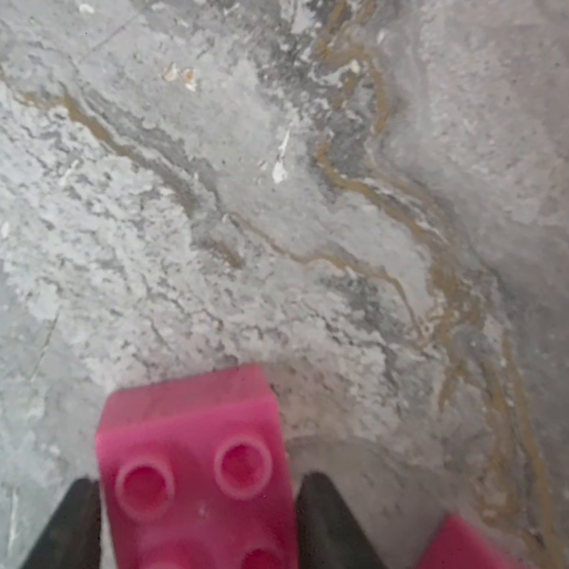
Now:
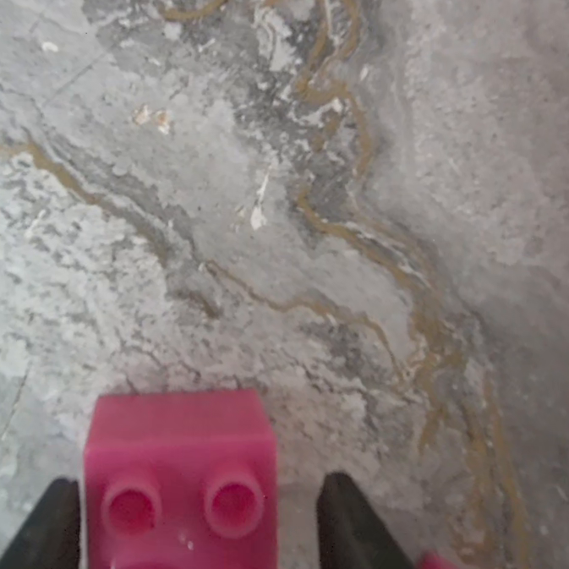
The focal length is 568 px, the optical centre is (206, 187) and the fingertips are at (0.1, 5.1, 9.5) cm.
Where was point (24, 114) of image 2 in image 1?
[60, 70]
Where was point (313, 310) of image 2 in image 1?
[332, 263]
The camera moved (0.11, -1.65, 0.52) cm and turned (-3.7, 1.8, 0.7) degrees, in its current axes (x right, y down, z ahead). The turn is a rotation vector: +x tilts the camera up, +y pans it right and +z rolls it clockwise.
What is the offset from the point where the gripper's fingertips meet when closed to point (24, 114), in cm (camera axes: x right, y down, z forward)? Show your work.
Same point in image 1: (60, 70)
Lens distortion: small
With the camera's turn undone = (60, 70) rotated by (3.7, -1.8, -0.7) degrees = (37, 32)
Parallax in y = 32 - 114 = -82 px
Pixels from centre = 32 - 187 = -155 px
Depth = (focal length * move down - pixels from centre * move ahead) / parallax = (568 * (-1.65) - (-155) * 0.52) / (-82) = (-937.2 - (-80.6)) / (-82) = -856.6 / (-82) = 10.4 cm
Right of the camera = (x - centre x) * depth / focal length = (24 - 206) * 10.4 / 568 = -3.3 cm
Down from the camera = (y - centre y) * depth / focal length = (114 - 187) * 10.4 / 568 = -1.3 cm
Offset = (right, down, depth) - fingertips = (-3.3, -1.3, 10.4) - (0.1, 5.1, 9.5) = (-3.4, -6.4, 0.9) cm
Is that point where the fingertips would close? no
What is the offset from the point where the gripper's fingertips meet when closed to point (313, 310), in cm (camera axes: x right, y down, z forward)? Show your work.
Same point in image 1: (332, 263)
Lens distortion: small
With the camera's turn undone = (332, 263) rotated by (3.7, -1.8, -0.7) degrees = (313, 224)
Parallax in y = 224 - 310 = -86 px
Pixels from centre = 224 - 187 = 37 px
Depth = (focal length * move down - pixels from centre * move ahead) / parallax = (568 * (-1.65) - 37 * 0.52) / (-86) = (-937.2 - 19.24) / (-86) = -956.44 / (-86) = 11.1 cm
Right of the camera ≈ 2.1 cm
Down from the camera ≈ 2.2 cm
Offset = (right, down, depth) - fingertips = (2.1, 2.2, 11.1) - (0.1, 5.1, 9.5) = (2.0, -2.9, 1.6) cm
Is that point where the fingertips would close? no
